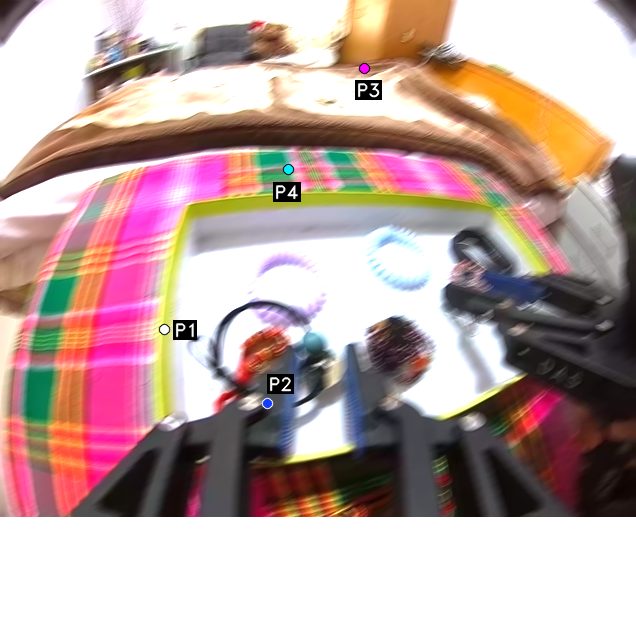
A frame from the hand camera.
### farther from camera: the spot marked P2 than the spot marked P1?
no

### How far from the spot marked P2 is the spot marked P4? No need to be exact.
0.23 metres

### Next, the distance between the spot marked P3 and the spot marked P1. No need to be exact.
1.89 metres

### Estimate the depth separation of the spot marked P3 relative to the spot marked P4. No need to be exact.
1.16 metres

